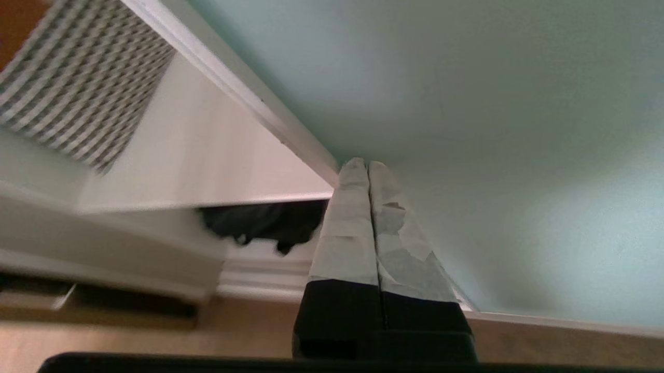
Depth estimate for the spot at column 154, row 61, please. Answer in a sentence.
From where the picture was taken, the spot at column 154, row 61 is about 27.5 inches away.
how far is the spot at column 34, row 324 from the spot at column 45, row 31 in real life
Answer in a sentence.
The straight-line distance between the spot at column 45, row 31 and the spot at column 34, row 324 is 23.5 inches.
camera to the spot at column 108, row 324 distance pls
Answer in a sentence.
From the lens, the spot at column 108, row 324 is about 33.1 inches away.
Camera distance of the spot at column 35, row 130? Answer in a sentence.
The spot at column 35, row 130 is at a depth of 22.6 inches.
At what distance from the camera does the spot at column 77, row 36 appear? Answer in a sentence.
Seen from the camera, the spot at column 77, row 36 lies at a depth of 22.9 inches.
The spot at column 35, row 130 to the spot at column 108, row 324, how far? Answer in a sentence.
Measured point to point, the spot at column 35, row 130 and the spot at column 108, row 324 are 20.7 inches apart.
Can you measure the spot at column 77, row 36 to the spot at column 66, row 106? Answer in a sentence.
Taking depth into account, the spot at column 77, row 36 and the spot at column 66, row 106 are 5.0 inches apart.
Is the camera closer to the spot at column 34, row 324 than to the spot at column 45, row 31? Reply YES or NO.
NO.
